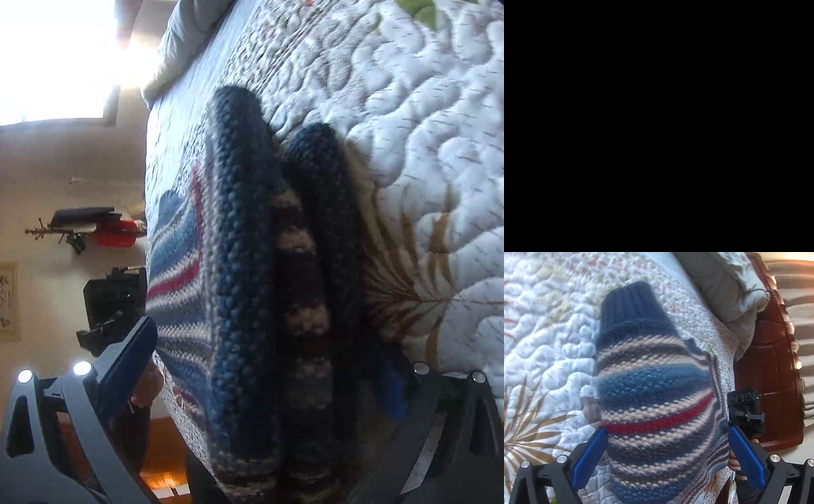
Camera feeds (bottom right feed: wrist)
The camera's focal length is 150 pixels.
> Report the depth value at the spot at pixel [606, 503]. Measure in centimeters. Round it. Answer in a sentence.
The spot at pixel [606, 503] sits about 10 cm away.
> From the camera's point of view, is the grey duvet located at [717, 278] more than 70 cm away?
Nope.
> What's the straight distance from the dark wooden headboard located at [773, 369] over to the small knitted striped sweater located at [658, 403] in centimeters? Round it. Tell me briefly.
Roughly 111 cm.
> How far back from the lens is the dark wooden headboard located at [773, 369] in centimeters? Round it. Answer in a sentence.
I'd estimate 85 cm.
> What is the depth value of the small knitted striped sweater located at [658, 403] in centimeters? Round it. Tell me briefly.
Somewhere near 10 cm.
